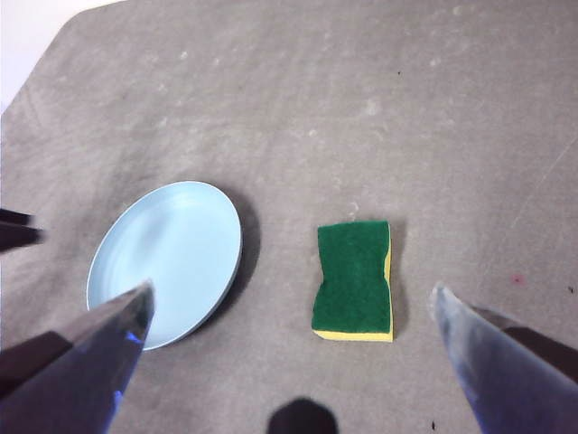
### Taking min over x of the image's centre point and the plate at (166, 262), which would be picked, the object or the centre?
The object

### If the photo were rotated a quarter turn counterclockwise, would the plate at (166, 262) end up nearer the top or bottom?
Bottom

